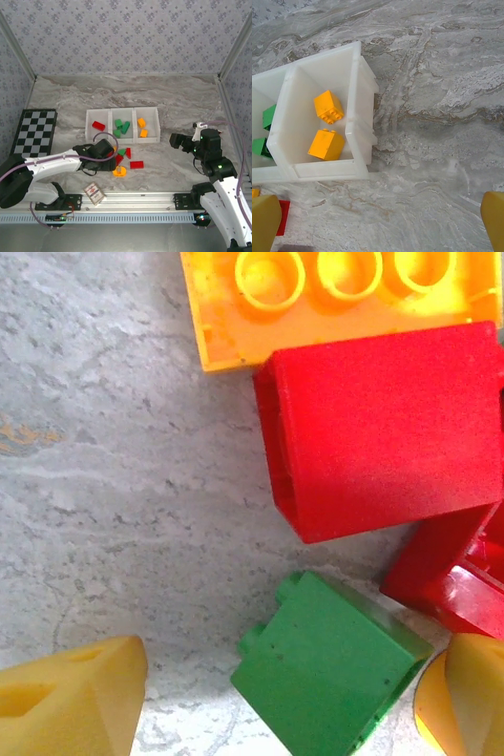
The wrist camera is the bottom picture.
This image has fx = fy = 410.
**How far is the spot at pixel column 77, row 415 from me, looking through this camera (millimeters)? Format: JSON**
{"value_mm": 91}

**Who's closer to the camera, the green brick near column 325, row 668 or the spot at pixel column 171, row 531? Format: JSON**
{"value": "green brick near column 325, row 668"}

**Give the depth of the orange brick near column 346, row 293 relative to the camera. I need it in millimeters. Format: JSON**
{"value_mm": 79}

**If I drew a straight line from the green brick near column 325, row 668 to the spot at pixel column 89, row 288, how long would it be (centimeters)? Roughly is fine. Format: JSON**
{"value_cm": 9}

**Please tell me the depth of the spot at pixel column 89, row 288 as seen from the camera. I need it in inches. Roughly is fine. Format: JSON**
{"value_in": 3}

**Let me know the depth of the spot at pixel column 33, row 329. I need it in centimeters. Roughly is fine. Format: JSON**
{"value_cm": 9}

